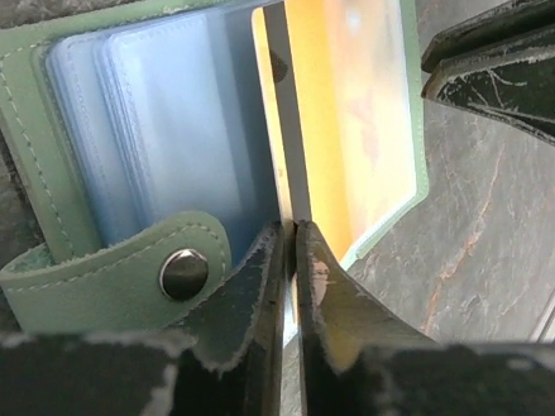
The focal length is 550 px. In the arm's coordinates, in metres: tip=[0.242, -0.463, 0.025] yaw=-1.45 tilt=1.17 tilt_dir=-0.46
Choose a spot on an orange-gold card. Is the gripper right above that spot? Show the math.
Orange-gold card: at (326, 32)
Where the gripper would land: (251, 231)
Offset right in the image ≈ 0.020 m
Offset up in the image ≈ 0.059 m
Image right, in the arm's axes = (cos(yaw), sin(yaw)) = (cos(-1.45), sin(-1.45)) = (0.121, -0.993)
Image up, in the arm's axes = (-sin(yaw), cos(yaw)) = (0.993, 0.121)
Move = offset right * image right + offset up * image up = 0.020 * (0.121, -0.993) + 0.059 * (0.993, 0.121) = (0.061, -0.013) m
New position = tip + move = (0.242, -0.463) + (0.061, -0.013) = (0.303, -0.476) m
Distance to move = sqrt(0.061^2 + (-0.013)^2) = 0.062 m
Lined up (within 0.02 m)? 0.062 >= 0.02, so no
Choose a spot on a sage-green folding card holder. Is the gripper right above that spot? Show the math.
Sage-green folding card holder: at (77, 285)
Where the gripper would land: (251, 231)
Offset right in the image ≈ -0.065 m
Offset up in the image ≈ -0.001 m
Image right, in the arm's axes = (cos(yaw), sin(yaw)) = (cos(-1.45), sin(-1.45)) = (0.121, -0.993)
Image up, in the arm's axes = (-sin(yaw), cos(yaw)) = (0.993, 0.121)
Move = offset right * image right + offset up * image up = -0.065 * (0.121, -0.993) + (-0.001) * (0.993, 0.121) = (-0.009, 0.064) m
New position = tip + move = (0.242, -0.463) + (-0.009, 0.064) = (0.233, -0.399) m
Distance to move = sqrt((-0.009)^2 + 0.064^2) = 0.065 m
Lined up (within 0.02 m)? 0.065 >= 0.02, so no
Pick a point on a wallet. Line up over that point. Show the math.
Wallet: at (121, 84)
Where the gripper would land: (251, 231)
Offset right in the image ≈ -0.050 m
Offset up in the image ≈ 0.036 m
Image right, in the arm's axes = (cos(yaw), sin(yaw)) = (cos(-1.45), sin(-1.45)) = (0.121, -0.993)
Image up, in the arm's axes = (-sin(yaw), cos(yaw)) = (0.993, 0.121)
Move = offset right * image right + offset up * image up = -0.050 * (0.121, -0.993) + 0.036 * (0.993, 0.121) = (0.030, 0.054) m
New position = tip + move = (0.242, -0.463) + (0.030, 0.054) = (0.272, -0.409) m
Distance to move = sqrt(0.030^2 + 0.054^2) = 0.062 m
Lined up to begin with (within 0.02 m)? 0.062 >= 0.02, so no
